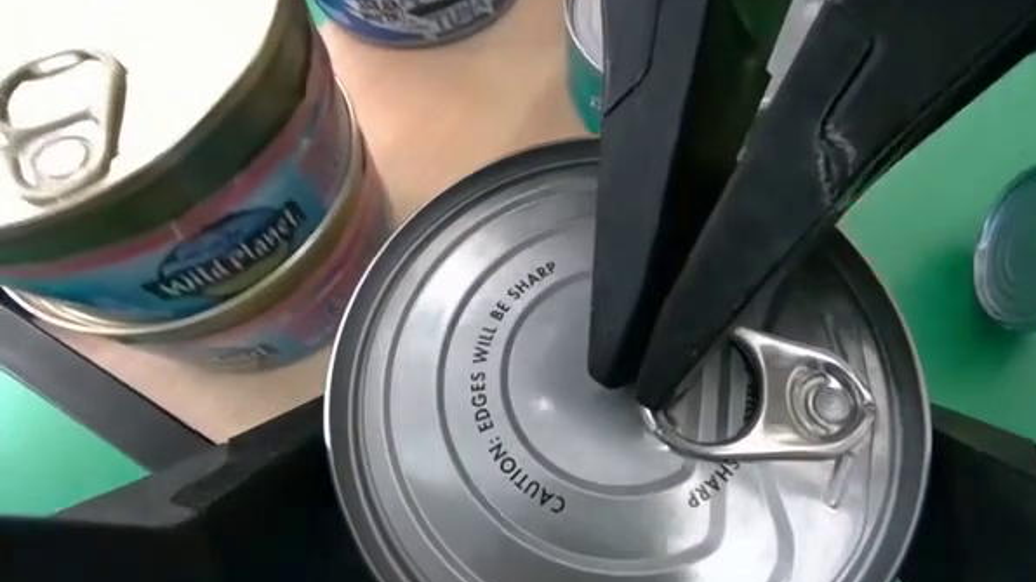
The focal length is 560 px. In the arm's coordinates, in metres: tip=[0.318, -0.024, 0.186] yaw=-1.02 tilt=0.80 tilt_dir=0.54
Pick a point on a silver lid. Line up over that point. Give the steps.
Silver lid: pixel (179, 66)
Spot straight below the gripper: (613, 394)
Offset right in the picture ≈ -0.074 m
Offset up in the picture ≈ 0.044 m
Picture right, in the arm's axes = (cos(yaw), sin(yaw)) = (cos(-1.02), sin(-1.02)) = (0.523, -0.852)
Picture up, in the arm's axes = (-sin(yaw), cos(yaw)) = (0.852, 0.523)
Move = offset right * picture right + offset up * picture up = -0.074 * (0.523, -0.852) + 0.044 * (0.852, 0.523) = (-0.001, 0.086) m
New position = tip + move = (0.318, -0.024) + (-0.001, 0.086) = (0.317, 0.062) m
Distance to move = sqrt((-0.001)^2 + 0.086^2) = 0.086 m
Already lined up (within 0.02 m)? 0.086 >= 0.02, so no
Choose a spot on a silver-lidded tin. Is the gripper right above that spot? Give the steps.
Silver-lidded tin: pixel (524, 501)
Spot straight below the gripper: (613, 394)
Offset right in the picture ≈ -0.016 m
Offset up in the picture ≈ -0.022 m
Picture right, in the arm's axes = (cos(yaw), sin(yaw)) = (cos(-1.02), sin(-1.02)) = (0.523, -0.852)
Picture up, in the arm's axes = (-sin(yaw), cos(yaw)) = (0.852, 0.523)
Move = offset right * picture right + offset up * picture up = -0.016 * (0.523, -0.852) + (-0.022) * (0.852, 0.523) = (-0.027, 0.002) m
New position = tip + move = (0.318, -0.024) + (-0.027, 0.002) = (0.291, -0.022) m
Distance to move = sqrt((-0.027)^2 + 0.002^2) = 0.027 m
Lined up (within 0.02 m)? 0.027 >= 0.02, so no
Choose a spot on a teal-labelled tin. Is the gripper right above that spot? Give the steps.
Teal-labelled tin: pixel (577, 7)
Spot straight below the gripper: (613, 394)
Offset right in the picture ≈ -0.005 m
Offset up in the picture ≈ 0.114 m
Picture right, in the arm's axes = (cos(yaw), sin(yaw)) = (cos(-1.02), sin(-1.02)) = (0.523, -0.852)
Picture up, in the arm's axes = (-sin(yaw), cos(yaw)) = (0.852, 0.523)
Move = offset right * picture right + offset up * picture up = -0.005 * (0.523, -0.852) + 0.114 * (0.852, 0.523) = (0.095, 0.064) m
New position = tip + move = (0.318, -0.024) + (0.095, 0.064) = (0.413, 0.040) m
Distance to move = sqrt(0.095^2 + 0.064^2) = 0.115 m
Lined up (within 0.02 m)? 0.115 >= 0.02, so no
